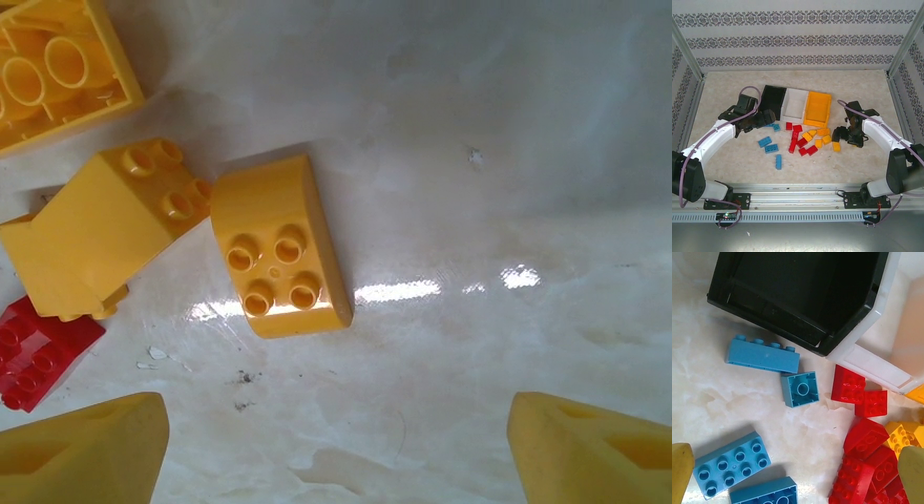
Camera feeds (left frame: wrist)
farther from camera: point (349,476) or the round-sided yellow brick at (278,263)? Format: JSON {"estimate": "point (349,476)"}
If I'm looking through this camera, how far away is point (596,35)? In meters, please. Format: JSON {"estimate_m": 0.109}
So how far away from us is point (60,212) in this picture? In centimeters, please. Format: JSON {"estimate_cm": 12.1}
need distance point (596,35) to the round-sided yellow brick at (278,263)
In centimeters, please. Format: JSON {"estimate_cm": 10.8}
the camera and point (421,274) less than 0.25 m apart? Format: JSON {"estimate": true}
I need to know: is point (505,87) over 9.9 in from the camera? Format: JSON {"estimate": false}
